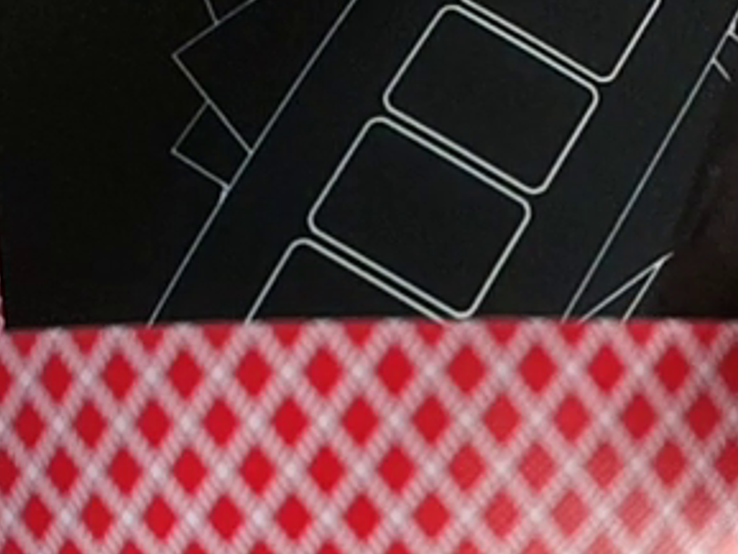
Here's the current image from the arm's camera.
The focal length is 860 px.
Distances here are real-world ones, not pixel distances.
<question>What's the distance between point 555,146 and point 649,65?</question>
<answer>My estimate is 0.035m.</answer>
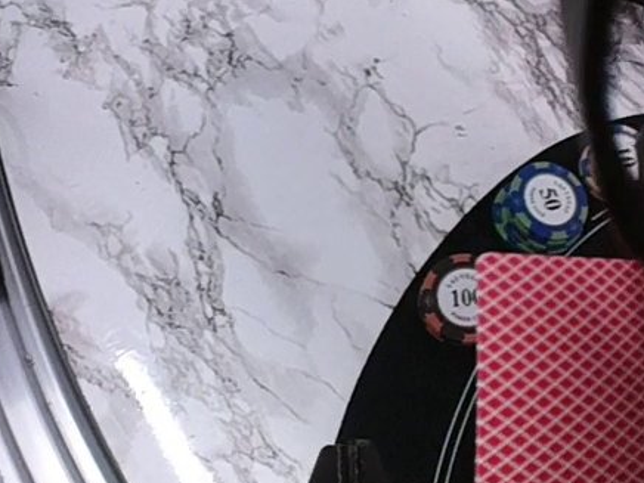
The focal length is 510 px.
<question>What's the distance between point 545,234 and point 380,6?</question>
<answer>My estimate is 0.177m.</answer>
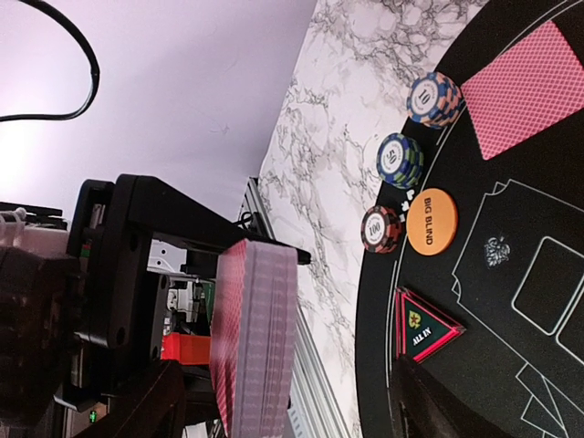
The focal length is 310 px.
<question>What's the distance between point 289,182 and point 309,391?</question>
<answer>My estimate is 0.307m.</answer>
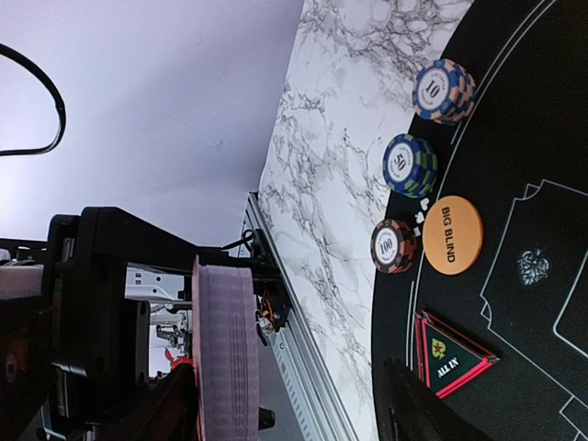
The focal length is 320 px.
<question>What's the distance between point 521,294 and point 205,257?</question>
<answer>My estimate is 0.157m.</answer>
